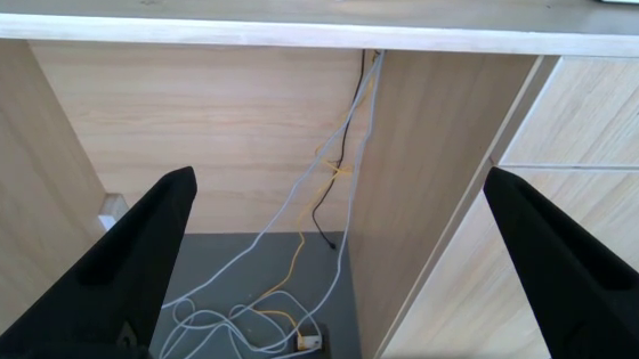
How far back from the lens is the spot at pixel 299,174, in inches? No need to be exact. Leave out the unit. 44
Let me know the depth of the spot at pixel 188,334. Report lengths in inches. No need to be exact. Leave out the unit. 43
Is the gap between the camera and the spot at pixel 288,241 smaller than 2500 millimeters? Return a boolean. true
